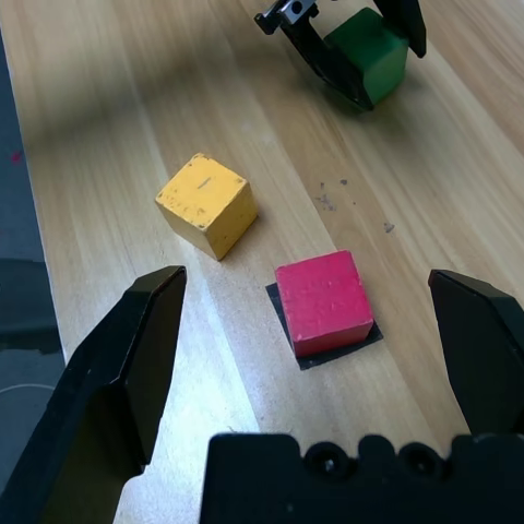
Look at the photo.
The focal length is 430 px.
### Which is horizontally closer to the image's left edge, the yellow block at (x=205, y=202) or the green block at (x=376, y=49)?
the yellow block

### Rotate the picture so its left edge becomes the top. Is the red block at (x=326, y=308) now below or above the yellow block at (x=205, y=202)?
below

### In pixel coordinates where y counts downward from the top row, which of the red block at (x=326, y=308) or the green block at (x=376, y=49) has the larger y value?
the red block

### For a narrow frame that holds only half the photo, left or right, which half should go in so the green block at (x=376, y=49) is included?
right

